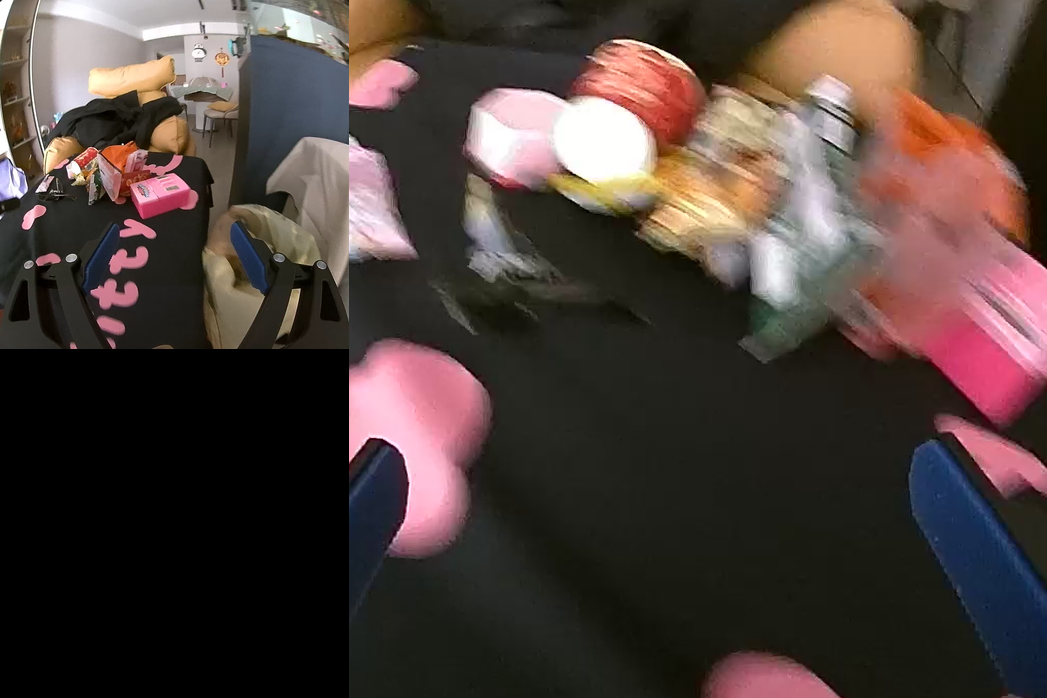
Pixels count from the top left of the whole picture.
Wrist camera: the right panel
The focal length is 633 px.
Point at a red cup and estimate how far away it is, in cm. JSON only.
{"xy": [637, 92], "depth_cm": 31.8}
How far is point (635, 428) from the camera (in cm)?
23.9
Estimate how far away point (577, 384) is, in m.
0.248
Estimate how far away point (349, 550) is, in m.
0.084
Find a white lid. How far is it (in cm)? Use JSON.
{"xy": [604, 138], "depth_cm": 31.8}
